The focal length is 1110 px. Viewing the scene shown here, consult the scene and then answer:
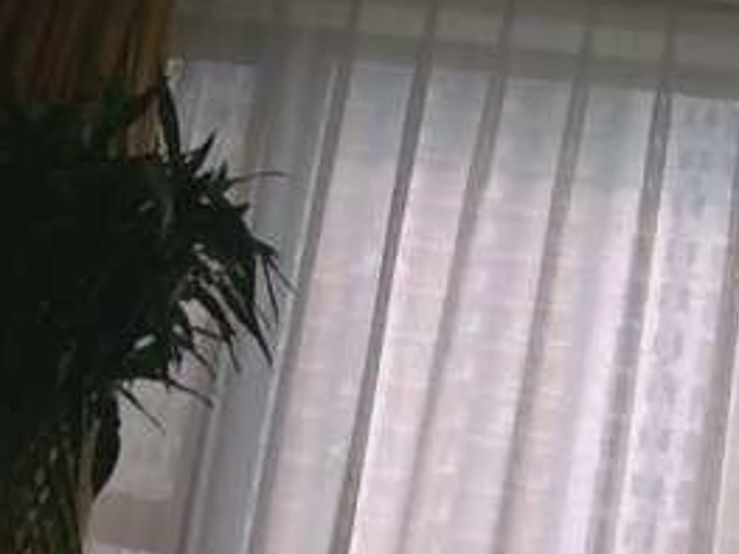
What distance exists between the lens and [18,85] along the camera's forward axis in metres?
2.588

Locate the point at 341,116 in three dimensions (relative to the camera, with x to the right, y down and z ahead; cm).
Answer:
(-6.2, -37.4, 269.6)

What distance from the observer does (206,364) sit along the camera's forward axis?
2409 millimetres

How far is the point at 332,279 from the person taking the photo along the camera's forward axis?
259.3cm

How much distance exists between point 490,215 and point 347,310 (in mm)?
395

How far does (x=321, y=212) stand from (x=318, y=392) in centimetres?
42.8

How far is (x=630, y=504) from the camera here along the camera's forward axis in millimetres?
2337

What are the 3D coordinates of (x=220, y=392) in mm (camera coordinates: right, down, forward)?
(-342, 271, 2575)

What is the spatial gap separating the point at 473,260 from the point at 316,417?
19.98 inches

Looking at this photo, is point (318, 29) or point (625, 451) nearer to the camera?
point (625, 451)

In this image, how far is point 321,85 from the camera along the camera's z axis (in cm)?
272.6

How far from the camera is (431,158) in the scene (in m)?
2.624

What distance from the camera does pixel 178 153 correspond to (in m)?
1.987

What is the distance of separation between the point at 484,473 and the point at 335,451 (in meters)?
0.341

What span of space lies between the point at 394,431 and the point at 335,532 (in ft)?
0.860

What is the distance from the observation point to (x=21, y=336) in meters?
1.836

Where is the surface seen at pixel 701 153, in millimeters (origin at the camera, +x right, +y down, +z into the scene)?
(750, -276, 2509)

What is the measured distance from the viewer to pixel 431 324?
8.269ft

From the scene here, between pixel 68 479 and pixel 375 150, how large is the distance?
1139mm
